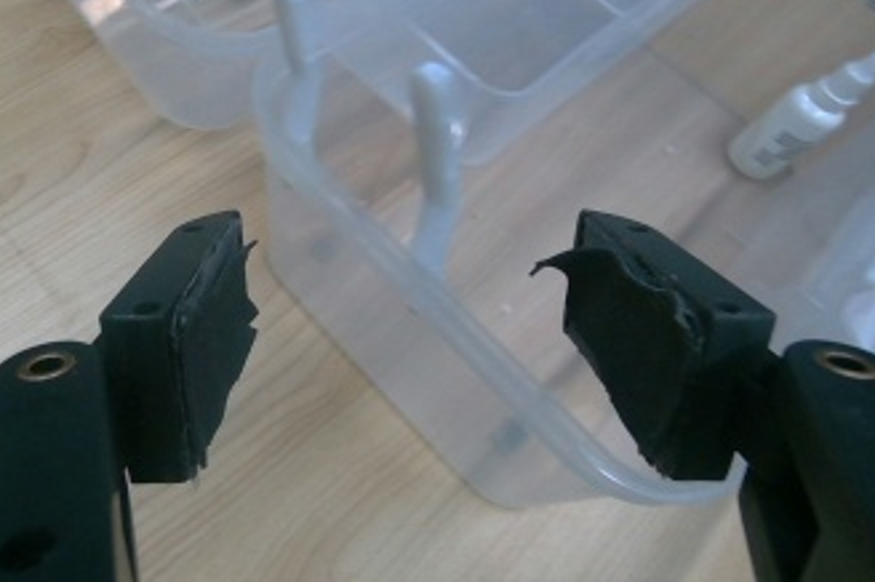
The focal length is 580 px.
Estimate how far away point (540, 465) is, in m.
0.185
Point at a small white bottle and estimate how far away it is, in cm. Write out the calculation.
Position in the image: (798, 113)
Opposite edges: (792, 87), (828, 133)
Size in the image = √((828 − 792)² + (133 − 87)²) = 58 px
True size ≈ 3.1 cm
Distance = focal length × true size ÷ size in the image = 580 × 3.1 ÷ 58 = 31.0 cm
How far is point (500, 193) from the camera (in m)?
0.311
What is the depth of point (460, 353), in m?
0.165
